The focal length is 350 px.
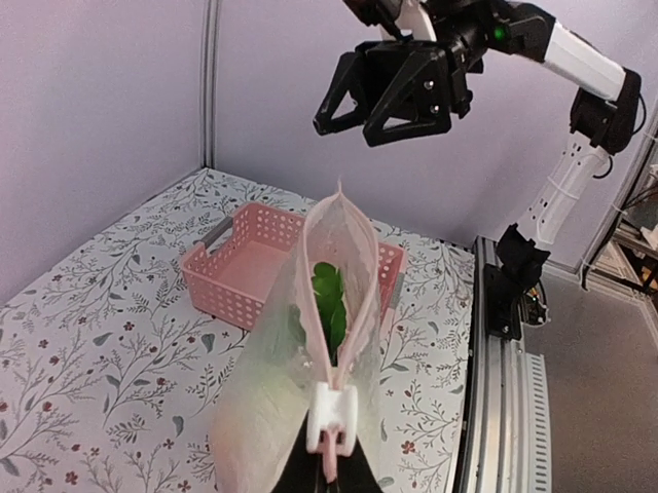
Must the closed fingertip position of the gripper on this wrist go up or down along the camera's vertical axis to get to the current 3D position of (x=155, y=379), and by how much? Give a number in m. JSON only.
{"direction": "down", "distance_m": 0.124}

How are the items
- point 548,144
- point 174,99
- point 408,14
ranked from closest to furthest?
point 408,14
point 548,144
point 174,99

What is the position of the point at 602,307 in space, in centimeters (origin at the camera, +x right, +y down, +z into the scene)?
(64.3, 15.2, 62.9)

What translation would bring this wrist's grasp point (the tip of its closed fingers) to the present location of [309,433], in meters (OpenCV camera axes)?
(-0.004, -0.006, -0.019)

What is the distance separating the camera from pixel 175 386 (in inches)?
15.27

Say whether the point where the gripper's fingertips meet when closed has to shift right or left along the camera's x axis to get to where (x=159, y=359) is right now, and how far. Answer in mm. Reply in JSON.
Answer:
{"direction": "left", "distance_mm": 221}

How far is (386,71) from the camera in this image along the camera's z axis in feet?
0.864

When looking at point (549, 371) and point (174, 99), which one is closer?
point (549, 371)

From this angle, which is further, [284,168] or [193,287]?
[284,168]

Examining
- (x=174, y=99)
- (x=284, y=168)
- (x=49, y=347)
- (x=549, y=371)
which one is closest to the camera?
(x=49, y=347)

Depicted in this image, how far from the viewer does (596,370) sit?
0.477 meters

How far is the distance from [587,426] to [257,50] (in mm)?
986

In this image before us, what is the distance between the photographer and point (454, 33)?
258 mm

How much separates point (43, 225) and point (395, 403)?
25.01 inches

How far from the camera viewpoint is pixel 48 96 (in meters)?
0.409

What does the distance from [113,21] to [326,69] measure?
450mm

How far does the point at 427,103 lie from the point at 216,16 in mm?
727

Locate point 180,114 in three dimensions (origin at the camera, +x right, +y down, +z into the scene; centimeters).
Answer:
(-34.9, -30.6, 75.6)

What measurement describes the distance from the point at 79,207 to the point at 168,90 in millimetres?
326

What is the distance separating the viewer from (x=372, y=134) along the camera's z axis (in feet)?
0.738

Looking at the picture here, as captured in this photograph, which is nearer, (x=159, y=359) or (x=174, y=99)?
(x=159, y=359)

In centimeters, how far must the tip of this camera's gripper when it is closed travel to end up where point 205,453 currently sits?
32.7

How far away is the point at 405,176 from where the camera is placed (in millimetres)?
764

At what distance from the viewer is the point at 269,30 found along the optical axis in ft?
2.267

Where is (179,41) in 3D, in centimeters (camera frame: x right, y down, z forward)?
(-32.7, -44.8, 65.0)

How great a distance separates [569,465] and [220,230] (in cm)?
63.3

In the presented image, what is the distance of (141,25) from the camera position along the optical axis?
1.741 feet
